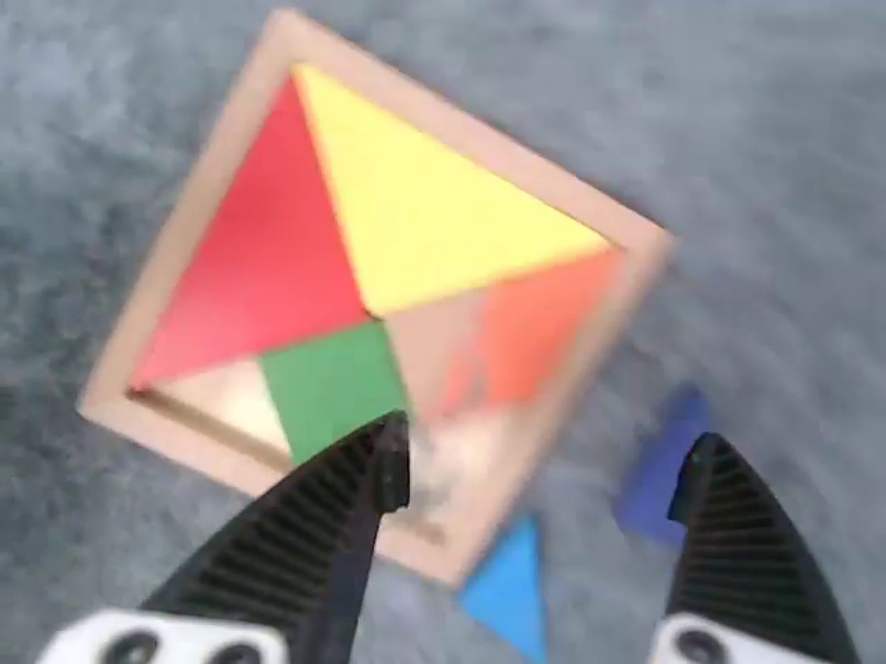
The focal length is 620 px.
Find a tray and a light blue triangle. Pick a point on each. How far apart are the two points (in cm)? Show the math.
Tray: at (182, 220), depth ~ 17.1 cm
Light blue triangle: at (504, 584), depth ~ 19.0 cm
Gap in the image plane ~ 14.0 cm
Depth gap = 19.0 - 17.1 = 1.9 cm
Total distance = sqrt(gap in the image plane**2 + depth gap**2) = sqrt(14.0**2 + 1.9**2) = 14.1 cm
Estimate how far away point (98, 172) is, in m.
0.17
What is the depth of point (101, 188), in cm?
17.4
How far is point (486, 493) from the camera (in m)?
0.18
